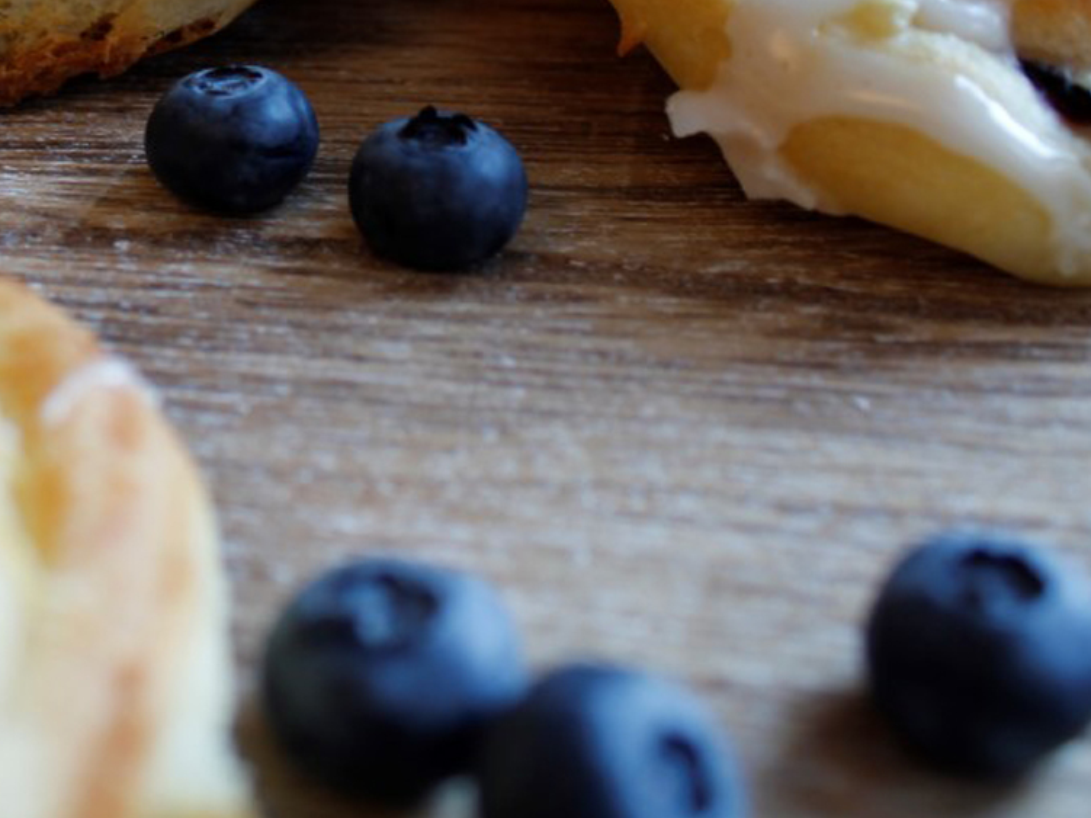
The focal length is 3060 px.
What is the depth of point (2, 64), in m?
0.268
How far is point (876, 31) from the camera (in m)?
0.244
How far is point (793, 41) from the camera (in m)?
0.246
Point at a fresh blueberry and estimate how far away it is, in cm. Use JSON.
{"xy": [388, 676], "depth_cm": 19.8}
